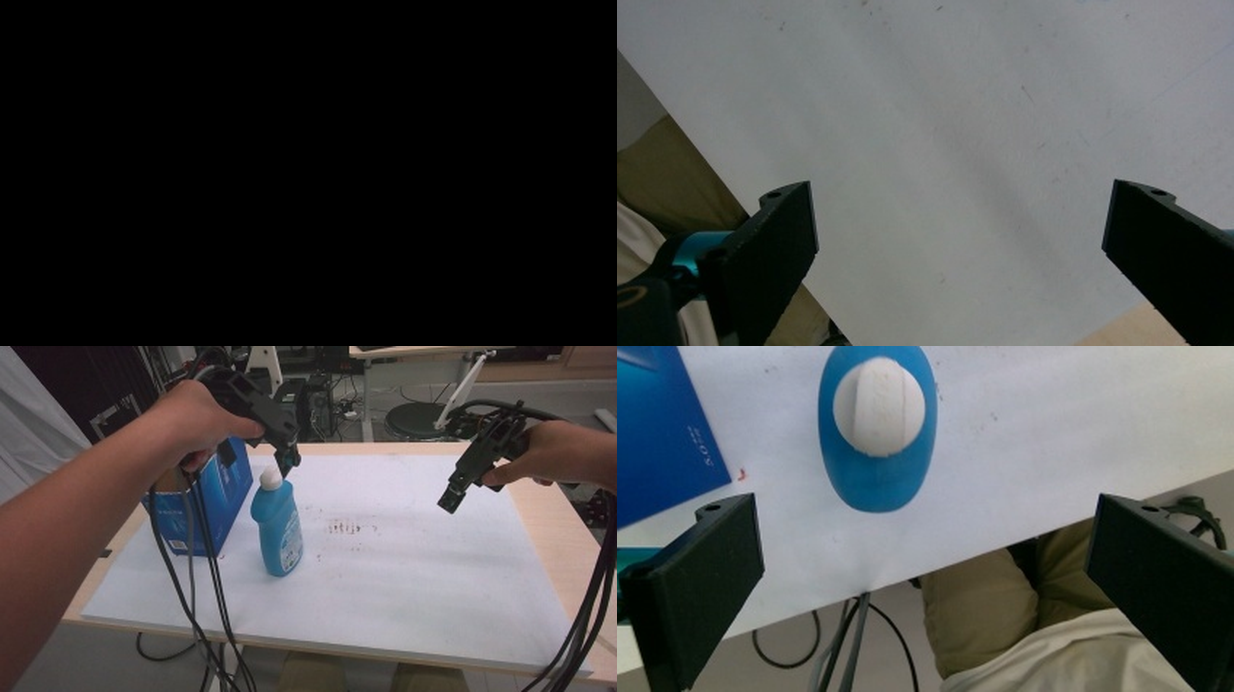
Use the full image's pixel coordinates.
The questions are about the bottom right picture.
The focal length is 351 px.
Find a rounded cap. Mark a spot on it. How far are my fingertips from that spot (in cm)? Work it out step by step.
Where the fingertips would meet: at (922, 521), depth ≈ 11.4 cm
Rounded cap: at (878, 406), depth ≈ 11.5 cm
Forward = object depth − fingertip depth = 11.5 − 11.4 = 0.1 cm
Right of the fingertips ≈ -1.4 cm
Down from the fingertips ≈ -3.8 cm
Total distance = √(forward² + right² + down²) = √(0.1² + (-1.4)² + (-3.8)²) = 4.1 cm
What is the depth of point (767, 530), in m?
0.32
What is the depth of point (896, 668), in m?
1.15
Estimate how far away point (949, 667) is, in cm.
50.1
